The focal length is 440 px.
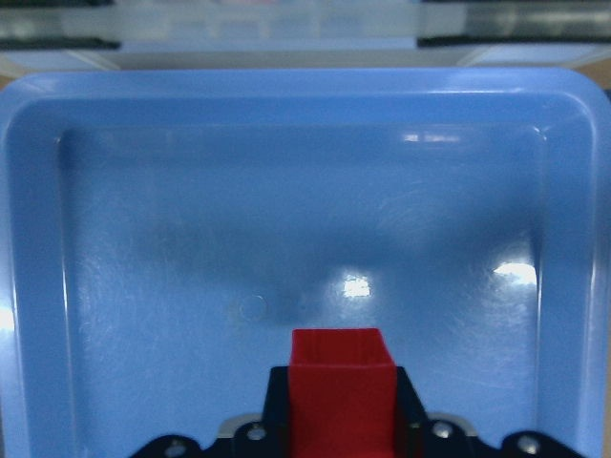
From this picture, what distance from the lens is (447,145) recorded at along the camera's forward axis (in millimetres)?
259

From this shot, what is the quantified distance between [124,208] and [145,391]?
4.39 inches

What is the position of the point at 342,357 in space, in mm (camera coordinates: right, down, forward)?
(11, 45, 153)

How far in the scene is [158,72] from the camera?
222mm

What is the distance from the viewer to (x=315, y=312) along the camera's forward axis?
0.871 feet

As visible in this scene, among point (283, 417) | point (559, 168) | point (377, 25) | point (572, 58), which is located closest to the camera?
point (377, 25)

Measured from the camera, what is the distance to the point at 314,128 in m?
0.256

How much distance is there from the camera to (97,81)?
223mm

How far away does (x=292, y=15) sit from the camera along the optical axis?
0.092m

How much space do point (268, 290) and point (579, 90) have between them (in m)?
0.201

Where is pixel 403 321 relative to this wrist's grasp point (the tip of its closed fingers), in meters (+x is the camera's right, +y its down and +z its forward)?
(0.045, -0.002, 0.106)

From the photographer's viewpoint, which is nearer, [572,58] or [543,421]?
[572,58]

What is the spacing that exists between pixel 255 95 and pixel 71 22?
138 mm

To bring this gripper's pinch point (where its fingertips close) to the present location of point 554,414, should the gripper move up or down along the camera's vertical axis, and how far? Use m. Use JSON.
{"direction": "down", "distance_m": 0.054}

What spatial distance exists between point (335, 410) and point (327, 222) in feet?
0.460

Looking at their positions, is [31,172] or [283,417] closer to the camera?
[283,417]

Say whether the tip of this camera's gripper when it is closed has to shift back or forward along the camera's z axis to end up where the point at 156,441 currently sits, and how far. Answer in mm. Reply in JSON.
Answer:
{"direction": "back", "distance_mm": 55}

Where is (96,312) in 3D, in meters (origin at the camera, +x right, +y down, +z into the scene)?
(-0.126, 0.050, 0.262)

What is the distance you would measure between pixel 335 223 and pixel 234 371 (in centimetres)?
10.9

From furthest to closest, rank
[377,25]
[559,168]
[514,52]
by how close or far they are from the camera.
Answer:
[559,168] → [514,52] → [377,25]

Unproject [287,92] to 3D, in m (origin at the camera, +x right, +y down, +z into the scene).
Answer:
(-0.011, -0.070, 0.226)

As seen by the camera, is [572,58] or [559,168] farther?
[559,168]

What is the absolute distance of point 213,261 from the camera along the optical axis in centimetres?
26.2

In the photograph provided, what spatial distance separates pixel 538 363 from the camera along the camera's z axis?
27.1cm

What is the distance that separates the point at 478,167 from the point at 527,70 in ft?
0.190

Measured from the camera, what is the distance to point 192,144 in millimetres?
255

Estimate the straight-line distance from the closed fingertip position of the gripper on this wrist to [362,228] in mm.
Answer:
119
